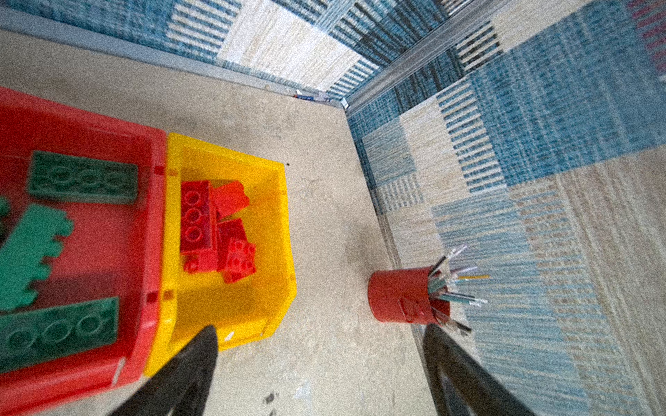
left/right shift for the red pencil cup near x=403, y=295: 5.8 inches to the right
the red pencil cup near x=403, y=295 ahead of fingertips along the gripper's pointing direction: 8.9 inches
